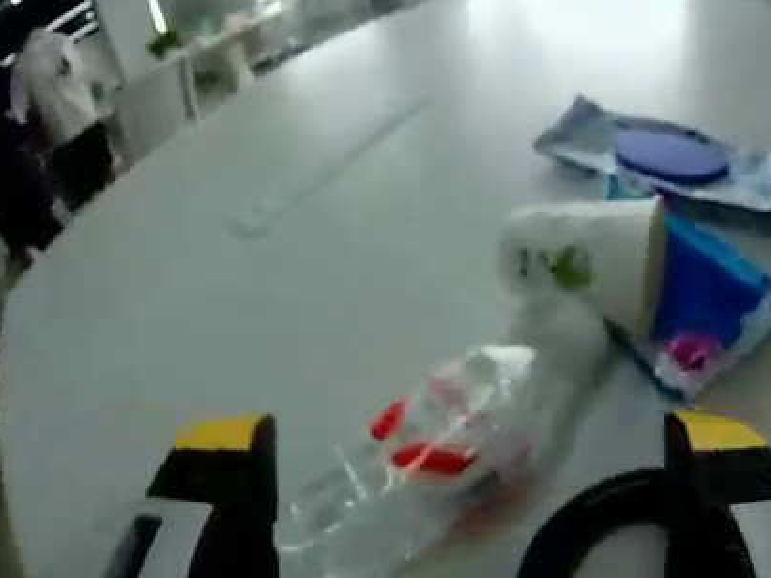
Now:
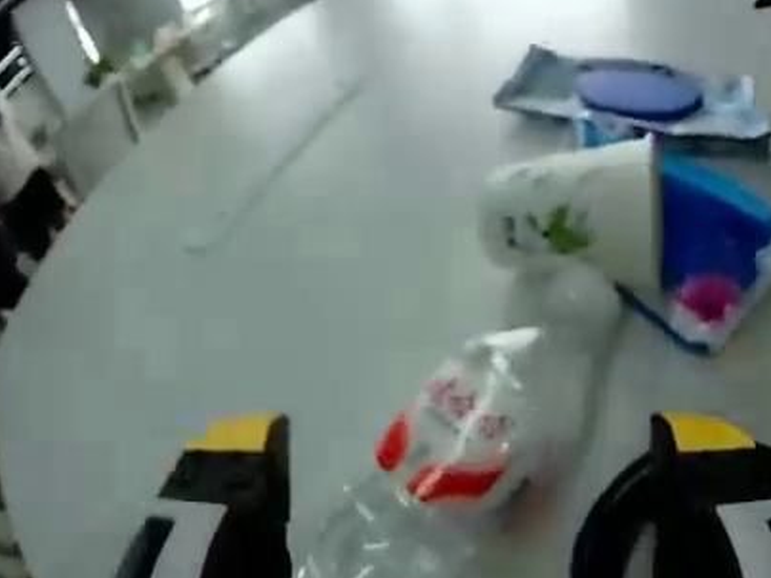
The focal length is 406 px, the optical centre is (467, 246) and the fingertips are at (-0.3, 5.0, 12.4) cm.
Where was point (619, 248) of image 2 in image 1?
[614, 293]
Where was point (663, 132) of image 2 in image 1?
[681, 195]
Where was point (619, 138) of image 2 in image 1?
[638, 195]
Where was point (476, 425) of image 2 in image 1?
[463, 417]
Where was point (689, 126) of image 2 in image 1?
[709, 193]
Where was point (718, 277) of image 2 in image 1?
[702, 333]
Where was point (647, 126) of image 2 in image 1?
[668, 188]
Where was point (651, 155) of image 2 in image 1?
[655, 215]
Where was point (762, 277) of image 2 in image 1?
[745, 338]
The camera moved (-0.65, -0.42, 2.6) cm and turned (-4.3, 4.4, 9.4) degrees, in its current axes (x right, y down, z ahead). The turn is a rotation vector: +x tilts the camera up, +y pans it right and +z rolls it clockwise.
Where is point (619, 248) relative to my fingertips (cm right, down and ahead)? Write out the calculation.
Same point in image 1: (614, 293)
Lens distortion: small
With the camera's turn undone = (614, 293) rotated by (4.3, -4.4, -9.4) degrees = (582, 240)
Disparity in x = 582 − 619 = -37 px
Pixels from centre = 582 − 467 = 115 px
Depth = (focal length × move right − pixels from centre × move ahead) / disparity = (406 × (-0.65) − 115 × 2.6) / (-37) = (-263.9 − 299) / (-37) = -562.9 / (-37) = 15.2 cm
Right of the camera ≈ 6.0 cm
Down from the camera ≈ 0.1 cm
Offset = (right, down, depth) − fingertips = (6.0, 0.1, 15.2) − (-0.3, 5.0, 12.4) = (6.3, -4.9, 2.8) cm
Between the fingers? no
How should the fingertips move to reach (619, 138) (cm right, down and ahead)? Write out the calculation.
Same point in image 1: (638, 195)
Lens distortion: small
With the camera's turn undone = (638, 195) rotated by (4.3, -4.4, -9.4) degrees = (592, 141)
Disparity in x = 592 − 619 = -27 px
Pixels from centre = 592 − 467 = 125 px
Depth = (focal length × move right − pixels from centre × move ahead) / disparity = (406 × (-0.65) − 125 × 2.6) / (-27) = (-263.9 − 325) / (-27) = -588.9 / (-27) = 21.8 cm
Right of the camera ≈ 8.8 cm
Down from the camera ≈ -6.3 cm
Offset = (right, down, depth) − fingertips = (8.8, -6.3, 21.8) − (-0.3, 5.0, 12.4) = (9.1, -11.3, 9.4) cm
Between the fingers? no
